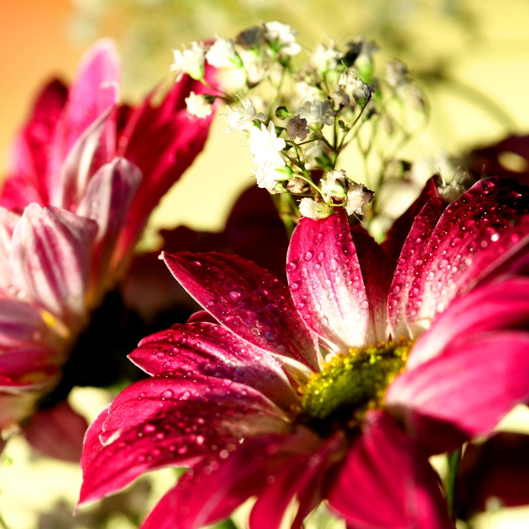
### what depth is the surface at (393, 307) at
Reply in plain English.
The depth of the surface at (393, 307) is 11.7 centimetres.

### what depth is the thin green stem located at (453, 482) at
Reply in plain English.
The depth of the thin green stem located at (453, 482) is 12.0 centimetres.

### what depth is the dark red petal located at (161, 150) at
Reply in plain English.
The depth of the dark red petal located at (161, 150) is 14.5 centimetres.

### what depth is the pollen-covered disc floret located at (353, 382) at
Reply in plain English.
The depth of the pollen-covered disc floret located at (353, 382) is 11.8 centimetres.

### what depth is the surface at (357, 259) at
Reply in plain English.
The depth of the surface at (357, 259) is 11.5 centimetres.

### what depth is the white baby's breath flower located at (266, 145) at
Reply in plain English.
The depth of the white baby's breath flower located at (266, 145) is 11.0 centimetres.

